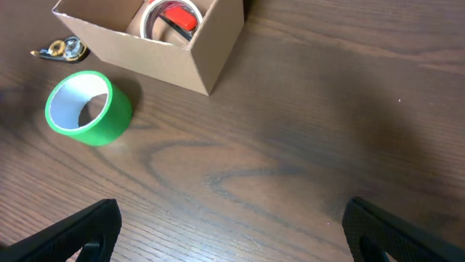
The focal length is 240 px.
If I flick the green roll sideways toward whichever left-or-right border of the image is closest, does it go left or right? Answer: Left
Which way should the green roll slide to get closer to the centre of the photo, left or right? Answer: Right
